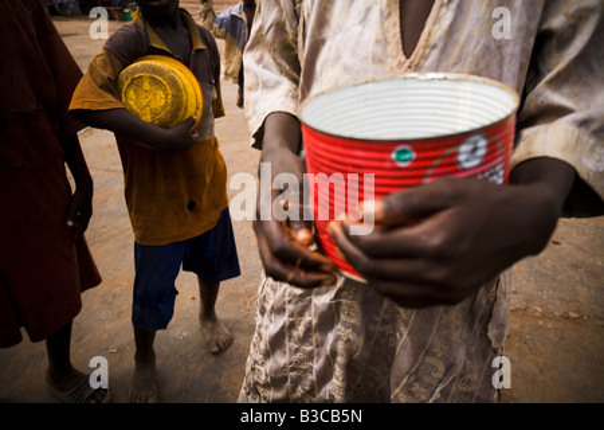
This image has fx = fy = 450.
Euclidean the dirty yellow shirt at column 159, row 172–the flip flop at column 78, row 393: 0.515 metres
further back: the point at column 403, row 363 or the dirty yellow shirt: The dirty yellow shirt
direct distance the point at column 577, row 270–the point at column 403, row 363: 0.939 metres
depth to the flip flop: 0.971 metres
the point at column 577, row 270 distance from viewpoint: 1.256 metres
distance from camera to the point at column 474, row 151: 0.377 metres
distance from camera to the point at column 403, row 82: 0.453 metres
